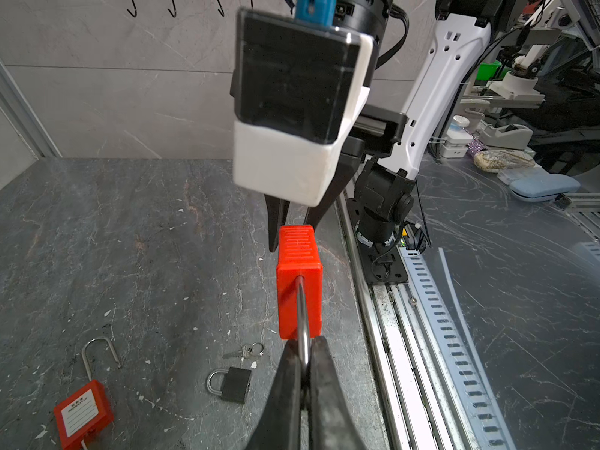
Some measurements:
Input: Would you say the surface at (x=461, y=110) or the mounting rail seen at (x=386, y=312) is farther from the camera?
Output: surface at (x=461, y=110)
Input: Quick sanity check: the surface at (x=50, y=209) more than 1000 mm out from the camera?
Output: Nope
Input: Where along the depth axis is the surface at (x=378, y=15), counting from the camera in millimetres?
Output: 142
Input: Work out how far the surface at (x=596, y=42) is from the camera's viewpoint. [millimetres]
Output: 397
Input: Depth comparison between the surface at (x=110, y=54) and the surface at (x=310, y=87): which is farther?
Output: surface at (x=110, y=54)
